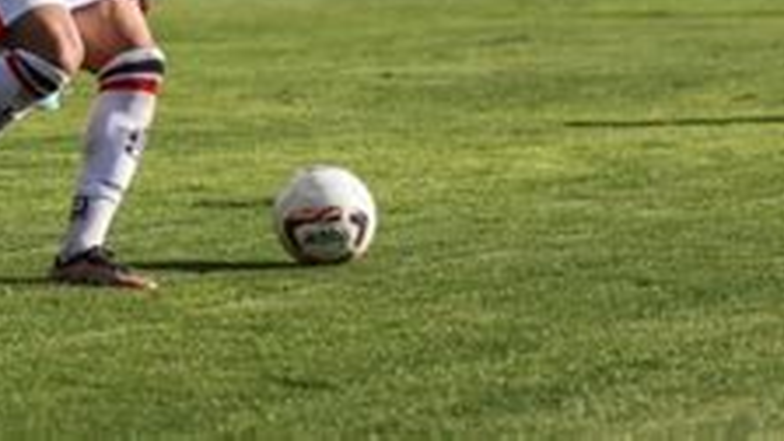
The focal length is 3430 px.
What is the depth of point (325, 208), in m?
10.000
